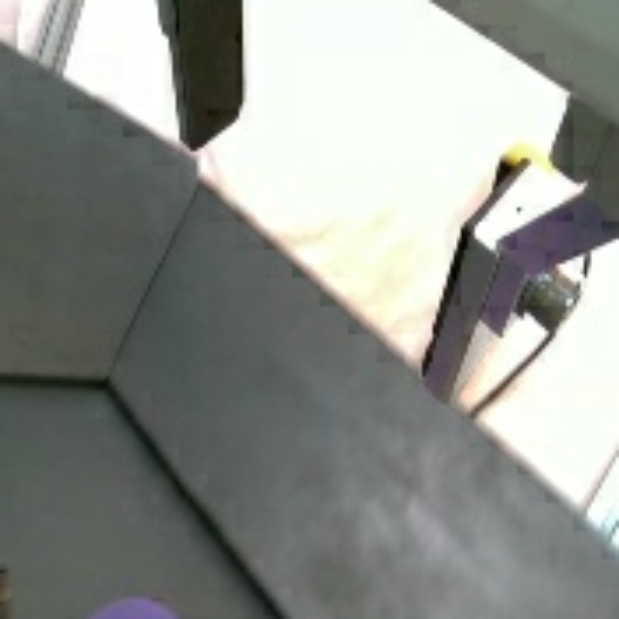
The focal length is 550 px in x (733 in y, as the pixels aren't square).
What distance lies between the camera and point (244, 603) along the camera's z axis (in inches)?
14.87

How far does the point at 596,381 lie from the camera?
505 millimetres

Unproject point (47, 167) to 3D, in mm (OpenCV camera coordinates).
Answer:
(-219, -90, 452)

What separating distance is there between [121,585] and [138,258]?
0.268m

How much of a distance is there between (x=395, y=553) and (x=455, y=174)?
0.301 meters

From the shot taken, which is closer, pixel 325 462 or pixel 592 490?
pixel 325 462

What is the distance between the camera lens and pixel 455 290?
0.116 meters

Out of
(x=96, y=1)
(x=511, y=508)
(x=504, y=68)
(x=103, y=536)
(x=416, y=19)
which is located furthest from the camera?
(x=96, y=1)

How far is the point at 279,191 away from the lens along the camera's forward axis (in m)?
0.659

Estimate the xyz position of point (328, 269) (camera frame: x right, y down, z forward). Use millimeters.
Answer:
(21, -33, 608)

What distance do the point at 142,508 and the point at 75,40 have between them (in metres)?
0.736

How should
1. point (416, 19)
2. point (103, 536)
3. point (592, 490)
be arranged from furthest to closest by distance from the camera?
point (416, 19), point (592, 490), point (103, 536)

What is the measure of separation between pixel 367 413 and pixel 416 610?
0.415ft

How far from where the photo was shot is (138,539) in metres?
0.363

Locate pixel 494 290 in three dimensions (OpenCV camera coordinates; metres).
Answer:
(0.035, -0.003, 0.108)

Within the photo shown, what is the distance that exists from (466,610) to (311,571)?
10.9 centimetres

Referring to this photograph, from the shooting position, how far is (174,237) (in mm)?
574

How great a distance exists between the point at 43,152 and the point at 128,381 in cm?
16.1

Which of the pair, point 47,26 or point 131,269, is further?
point 47,26

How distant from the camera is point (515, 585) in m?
0.389

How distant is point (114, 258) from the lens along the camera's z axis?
0.503 m

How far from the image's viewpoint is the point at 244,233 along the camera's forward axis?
57.5 cm

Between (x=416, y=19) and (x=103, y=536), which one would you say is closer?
(x=103, y=536)
